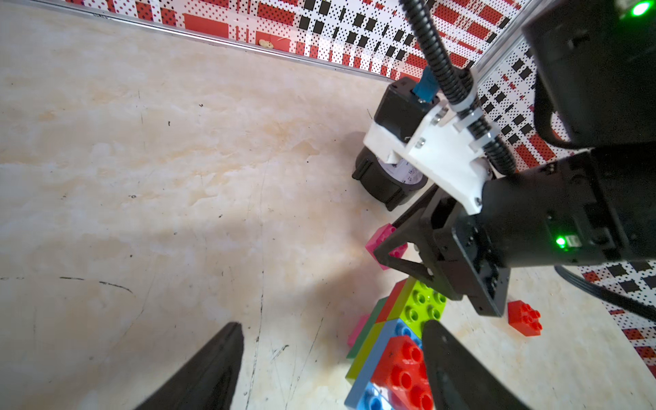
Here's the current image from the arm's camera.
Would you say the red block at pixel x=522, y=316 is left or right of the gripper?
right
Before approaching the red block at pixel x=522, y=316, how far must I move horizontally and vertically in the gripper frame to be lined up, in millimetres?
right by 261 mm / down by 183 mm
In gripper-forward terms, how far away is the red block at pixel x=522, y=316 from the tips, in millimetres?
~152 mm
